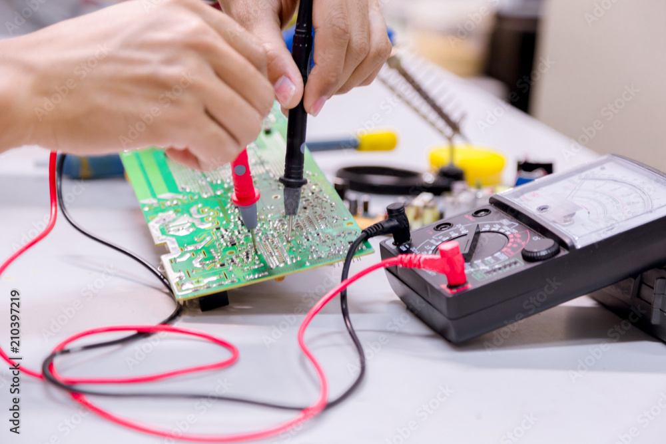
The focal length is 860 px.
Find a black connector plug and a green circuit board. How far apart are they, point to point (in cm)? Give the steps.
Black connector plug: pixel (393, 226), depth: about 63.0 cm
Green circuit board: pixel (222, 227), depth: about 68.1 cm
Offset in the image plane: about 13.2 cm
Depth offset = 68.1 - 63.0 = 5.1 cm
Straight-line distance = sqrt(offset in the image plane^2 + depth offset^2) = sqrt(13.2^2 + 5.1^2) = 14.2 cm
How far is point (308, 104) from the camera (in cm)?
64.8
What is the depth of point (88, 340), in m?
0.604
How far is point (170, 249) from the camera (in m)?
0.661
